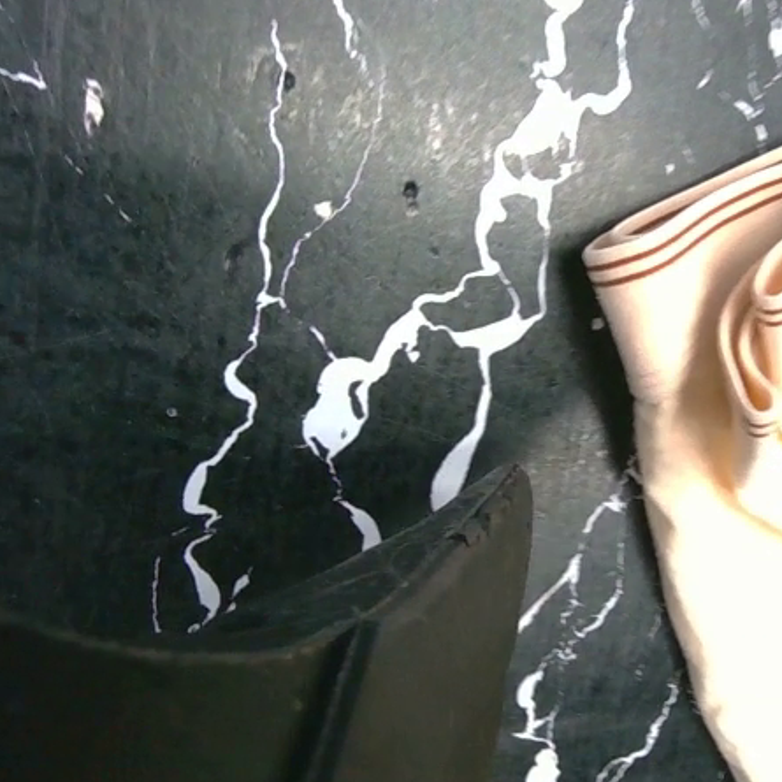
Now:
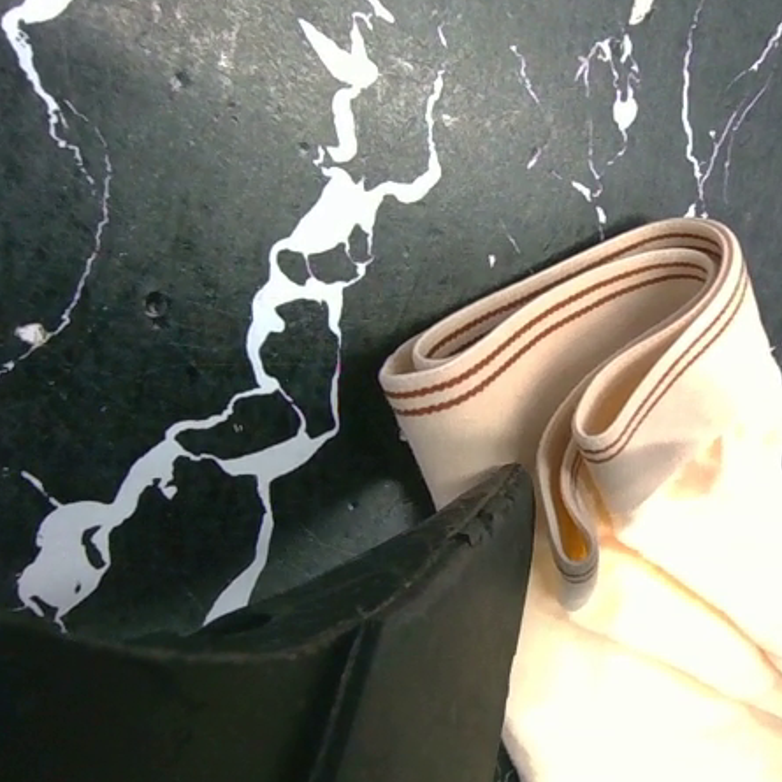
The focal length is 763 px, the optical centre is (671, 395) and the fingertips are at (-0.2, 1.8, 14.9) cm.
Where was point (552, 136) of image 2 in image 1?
[720, 59]
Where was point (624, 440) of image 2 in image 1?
out of view
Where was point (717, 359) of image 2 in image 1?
out of view
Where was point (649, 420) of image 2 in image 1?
out of view
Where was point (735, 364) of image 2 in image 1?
out of view
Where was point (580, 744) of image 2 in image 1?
[749, 640]
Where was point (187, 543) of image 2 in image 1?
[424, 405]
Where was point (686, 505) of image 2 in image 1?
out of view
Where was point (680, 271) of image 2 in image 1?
out of view
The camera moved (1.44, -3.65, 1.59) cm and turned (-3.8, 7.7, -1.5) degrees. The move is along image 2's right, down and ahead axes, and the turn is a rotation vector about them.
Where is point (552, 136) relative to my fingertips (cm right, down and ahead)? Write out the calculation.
In image 1: (720, 59)
Lens distortion: small
With the camera's turn undone = (720, 59) rotated by (3.8, -7.7, 1.5) degrees = (627, -3)
Disparity in y = -3 - 136 = -139 px
Pixels from centre = -3 - 395 = -398 px
Depth = (focal length * move down - pixels from centre * move ahead) / disparity = (763 * (-3.65) - (-398) * 1.59) / (-139) = (-2784.95 - (-632.82)) / (-139) = -2152.13 / (-139) = 15.5 cm
Right of the camera = (x - centre x) * depth / focal length = (552 - 671) * 15.5 / 763 = -2.4 cm
Down from the camera = (y - centre y) * depth / focal length = (136 - 395) * 15.5 / 763 = -5.3 cm
Offset = (right, down, depth) - fingertips = (-2.4, -5.3, 15.5) - (-0.2, 1.8, 14.9) = (-2.2, -7.1, 0.6) cm
Between the fingers? no
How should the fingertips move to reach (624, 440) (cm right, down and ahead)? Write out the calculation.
In image 1: out of view, so can't triangulate
Estimated depth ≈ 14.4 cm
Right of the camera = (x - centre x) * depth / focal length = (624 - 671) * 14.4 / 763 = -0.9 cm
Down from the camera = (y - centre y) * depth / focal length = (440 - 395) * 14.4 / 763 = 0.8 cm
Offset = (right, down, depth) - fingertips = (-0.9, 0.8, 14.4) - (-0.2, 1.8, 14.9) = (-0.7, -1.0, -0.5) cm
Between the fingers? maybe
